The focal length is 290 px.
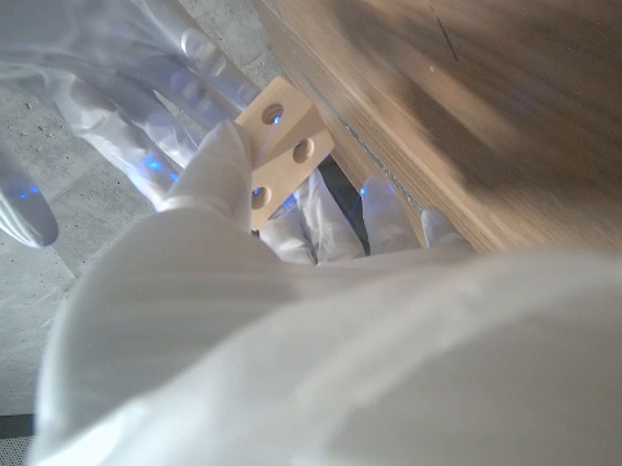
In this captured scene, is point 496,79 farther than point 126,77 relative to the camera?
No

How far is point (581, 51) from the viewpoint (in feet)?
0.285

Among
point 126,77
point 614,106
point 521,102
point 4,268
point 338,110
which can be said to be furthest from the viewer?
point 4,268

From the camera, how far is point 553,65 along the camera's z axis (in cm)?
9.8

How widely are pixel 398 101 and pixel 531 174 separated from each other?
0.416 ft

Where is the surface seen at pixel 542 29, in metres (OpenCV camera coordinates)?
(0.082, -0.067, 0.096)

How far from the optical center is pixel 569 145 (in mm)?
107

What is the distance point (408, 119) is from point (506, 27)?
122 millimetres

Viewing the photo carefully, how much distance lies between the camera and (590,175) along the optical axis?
0.105 metres

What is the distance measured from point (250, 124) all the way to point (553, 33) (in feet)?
0.395

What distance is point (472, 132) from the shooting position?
0.162 meters

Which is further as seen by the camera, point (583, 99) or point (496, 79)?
point (496, 79)

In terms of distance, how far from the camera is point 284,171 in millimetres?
143

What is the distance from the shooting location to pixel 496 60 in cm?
12.1

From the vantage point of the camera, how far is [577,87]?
0.307 ft

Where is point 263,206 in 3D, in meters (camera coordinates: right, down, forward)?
(-0.023, -0.012, 0.148)

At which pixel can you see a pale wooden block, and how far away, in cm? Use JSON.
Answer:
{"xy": [280, 145], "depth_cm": 13.6}

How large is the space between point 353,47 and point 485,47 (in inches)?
6.33
